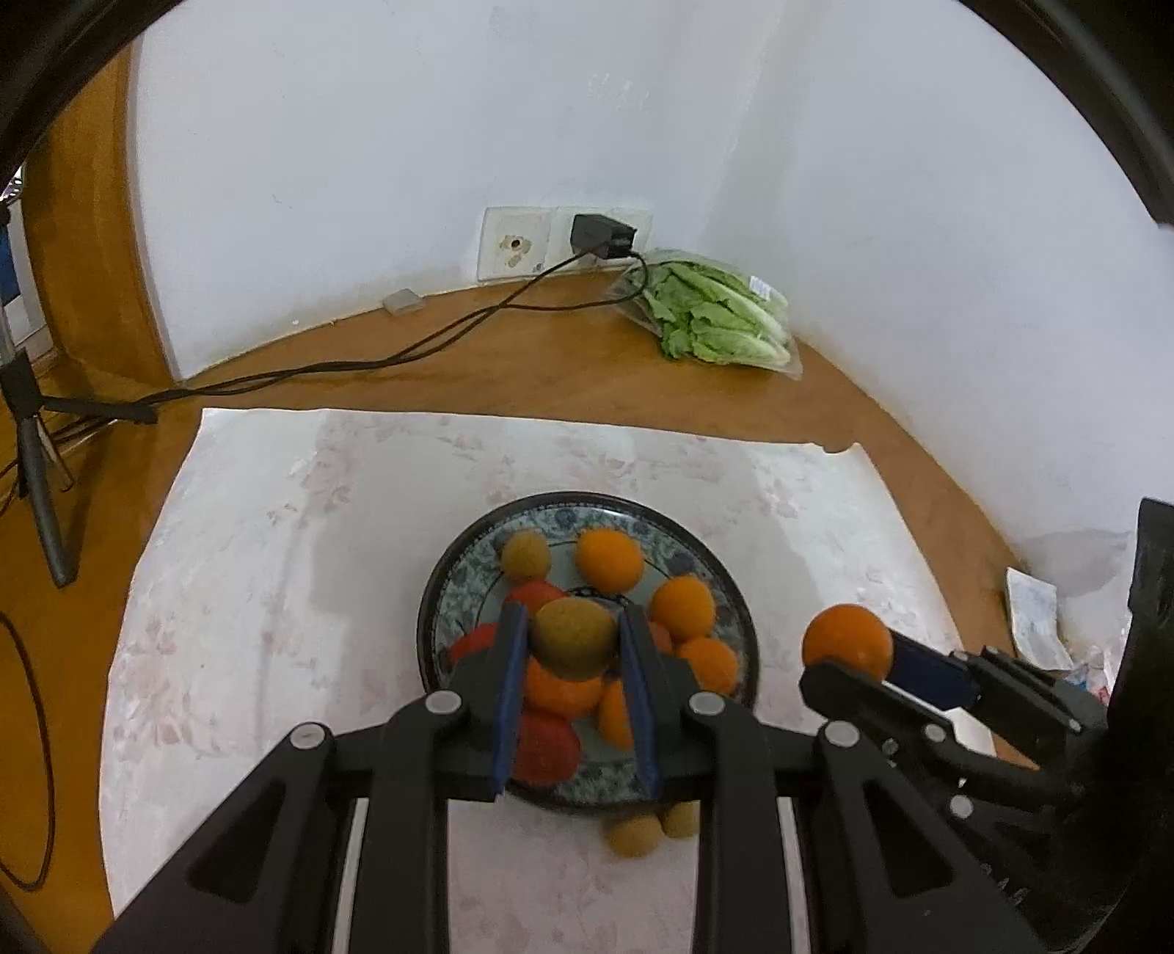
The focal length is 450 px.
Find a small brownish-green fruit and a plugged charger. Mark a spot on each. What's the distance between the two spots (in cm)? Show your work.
Small brownish-green fruit: pixel (573, 635), depth: about 11.3 cm
Plugged charger: pixel (602, 233), depth: about 43.9 cm
Difference in the image plane: about 33.4 cm
Depth difference = 43.9 - 11.3 = 32.6 cm
Straight-line distance = sqrt(difference in the image plane^2 + depth difference^2) = sqrt(33.4^2 + 32.6^2) = 46.7 cm
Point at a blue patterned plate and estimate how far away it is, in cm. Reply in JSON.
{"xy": [470, 547], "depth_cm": 22.8}
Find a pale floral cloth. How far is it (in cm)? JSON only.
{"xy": [257, 588], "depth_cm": 19.6}
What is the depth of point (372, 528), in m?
0.238
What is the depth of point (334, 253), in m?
0.322
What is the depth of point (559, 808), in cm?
15.5
